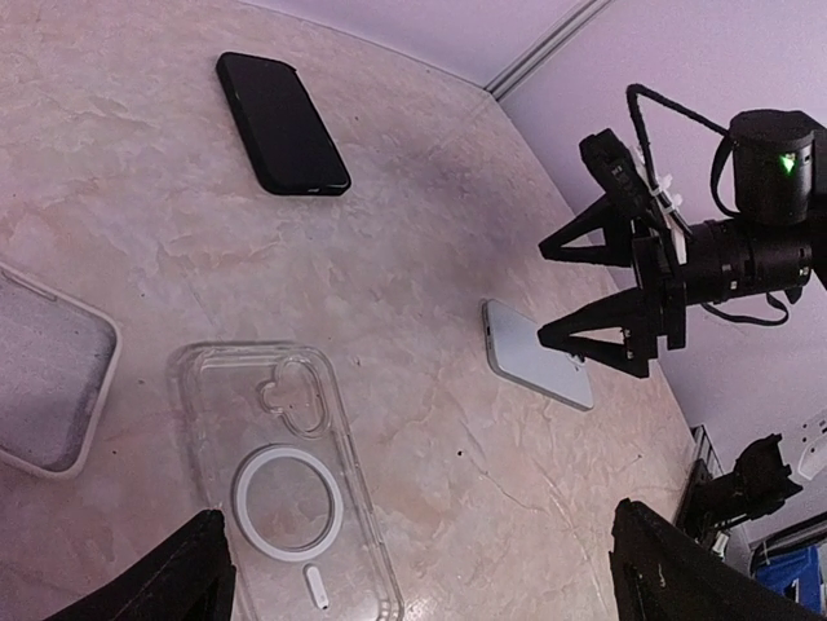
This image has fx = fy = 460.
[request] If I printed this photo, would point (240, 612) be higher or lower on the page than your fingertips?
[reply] lower
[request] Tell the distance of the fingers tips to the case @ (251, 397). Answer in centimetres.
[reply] 14.1 cm
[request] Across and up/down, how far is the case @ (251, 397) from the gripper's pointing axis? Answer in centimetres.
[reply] left: 8.0 cm, down: 4.3 cm
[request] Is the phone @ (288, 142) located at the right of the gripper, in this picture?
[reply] no
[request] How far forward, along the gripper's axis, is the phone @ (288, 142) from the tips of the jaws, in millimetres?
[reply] 264 mm
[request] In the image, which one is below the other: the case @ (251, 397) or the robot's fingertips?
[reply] the robot's fingertips
